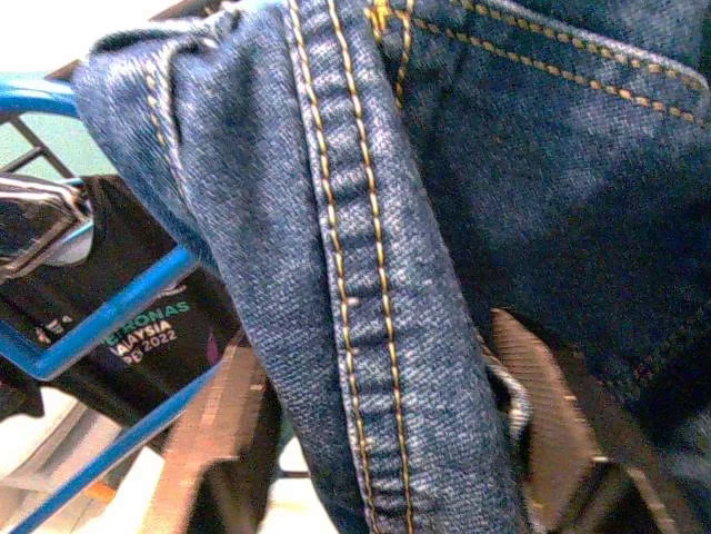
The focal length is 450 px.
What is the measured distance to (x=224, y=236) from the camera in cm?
7.5

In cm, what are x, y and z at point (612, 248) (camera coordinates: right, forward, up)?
(6.0, 10.4, 0.3)

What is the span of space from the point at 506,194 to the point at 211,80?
0.064 meters

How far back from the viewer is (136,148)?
0.081m

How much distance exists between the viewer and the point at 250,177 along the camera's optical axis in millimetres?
75

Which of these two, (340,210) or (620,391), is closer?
(340,210)

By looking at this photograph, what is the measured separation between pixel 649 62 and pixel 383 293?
0.234 ft

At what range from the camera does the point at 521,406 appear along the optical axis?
7.9 cm

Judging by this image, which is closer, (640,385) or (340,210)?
(340,210)

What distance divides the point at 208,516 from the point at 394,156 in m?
0.062

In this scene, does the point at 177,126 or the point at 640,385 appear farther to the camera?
the point at 640,385

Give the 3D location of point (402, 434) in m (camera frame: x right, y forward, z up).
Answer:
(0.008, 0.072, -0.027)

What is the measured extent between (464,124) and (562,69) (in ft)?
0.070

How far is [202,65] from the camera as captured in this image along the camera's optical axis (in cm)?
7.5

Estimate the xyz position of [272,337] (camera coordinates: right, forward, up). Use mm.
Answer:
(-14, 75, -12)

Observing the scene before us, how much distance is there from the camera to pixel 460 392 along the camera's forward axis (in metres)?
0.073

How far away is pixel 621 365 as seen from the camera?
118 millimetres

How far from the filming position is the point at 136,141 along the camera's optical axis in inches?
3.15

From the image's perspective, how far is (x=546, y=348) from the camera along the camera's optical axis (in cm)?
9.3

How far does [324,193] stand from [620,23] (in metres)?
0.070

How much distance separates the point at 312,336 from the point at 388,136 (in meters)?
0.035
